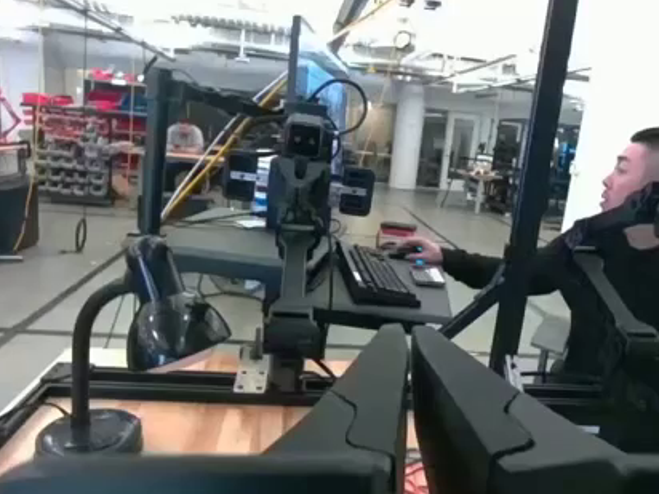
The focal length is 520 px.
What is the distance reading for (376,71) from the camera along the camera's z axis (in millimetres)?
4497

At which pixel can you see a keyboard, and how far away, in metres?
(378, 274), 1.283 metres

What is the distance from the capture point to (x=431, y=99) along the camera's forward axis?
4443mm

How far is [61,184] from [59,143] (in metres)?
0.35

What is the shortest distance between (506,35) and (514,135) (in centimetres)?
81.5

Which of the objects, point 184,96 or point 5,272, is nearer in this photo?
point 184,96

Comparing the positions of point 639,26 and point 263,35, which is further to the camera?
point 263,35

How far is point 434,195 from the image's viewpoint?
482.1 cm

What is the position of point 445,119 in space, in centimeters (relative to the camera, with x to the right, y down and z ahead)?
(101.4, -111.1, 446.9)

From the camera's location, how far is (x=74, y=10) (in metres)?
4.29

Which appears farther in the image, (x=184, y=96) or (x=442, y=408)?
(x=184, y=96)

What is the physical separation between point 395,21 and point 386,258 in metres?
3.51

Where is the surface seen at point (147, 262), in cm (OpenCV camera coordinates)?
(-20.3, 1.8, 59.6)

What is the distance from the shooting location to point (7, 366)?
244.7cm

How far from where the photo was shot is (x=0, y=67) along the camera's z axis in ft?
14.70

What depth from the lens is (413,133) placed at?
4.57m

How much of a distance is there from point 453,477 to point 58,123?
195.54 inches

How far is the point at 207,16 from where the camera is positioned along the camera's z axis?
436.2 centimetres
